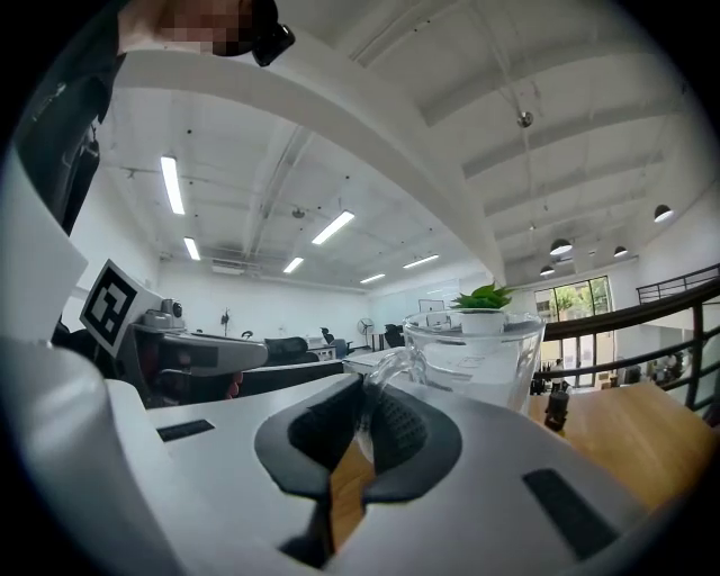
> The spot at pixel [252, 290] is less than 10 meters from camera, true? Return JSON.
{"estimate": true}
> How far back from the lens is the spot at pixel [344, 190], in m? Return JSON.
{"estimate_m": 3.20}
> Work out how far the spot at pixel [281, 216] is from the camera's viewpoint. I need it in m. Return JSON.
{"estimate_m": 3.61}
